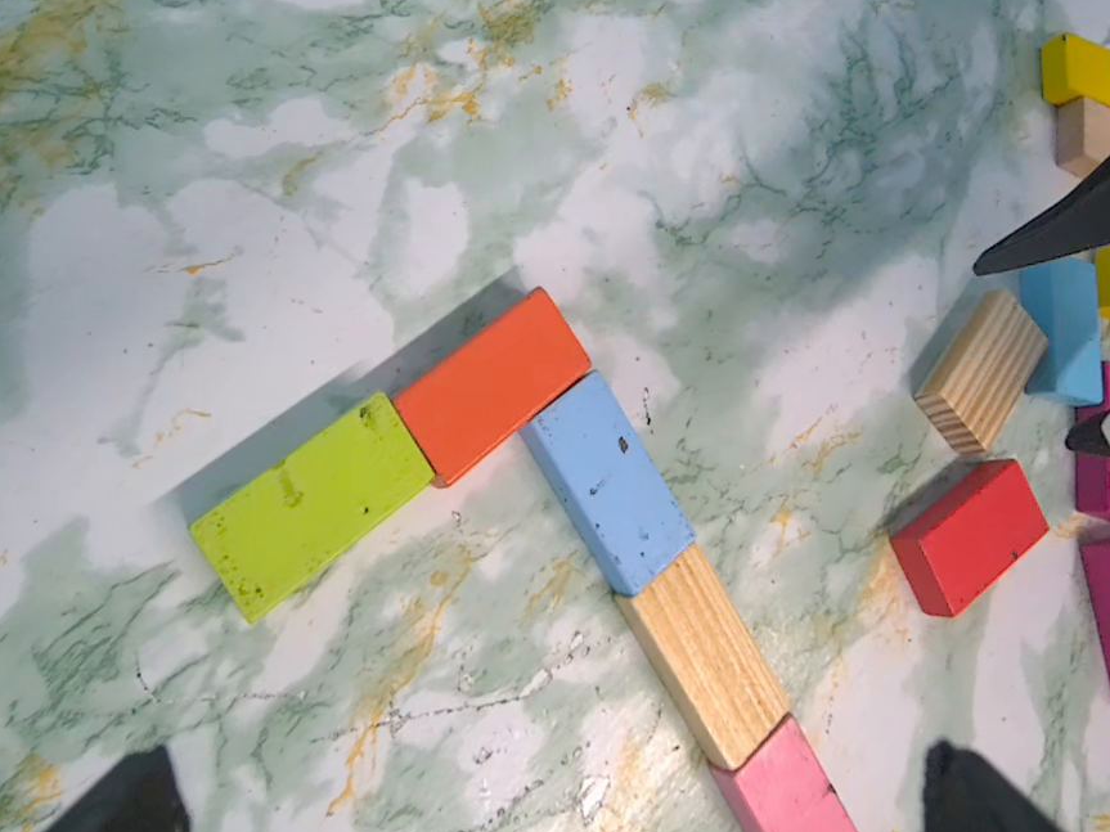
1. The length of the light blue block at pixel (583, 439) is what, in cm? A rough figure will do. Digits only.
6
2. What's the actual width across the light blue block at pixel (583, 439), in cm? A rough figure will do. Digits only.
3
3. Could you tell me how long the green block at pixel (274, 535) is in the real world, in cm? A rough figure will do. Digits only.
6
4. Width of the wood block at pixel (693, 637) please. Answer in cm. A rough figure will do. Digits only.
3
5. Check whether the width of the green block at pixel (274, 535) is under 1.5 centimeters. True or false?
False
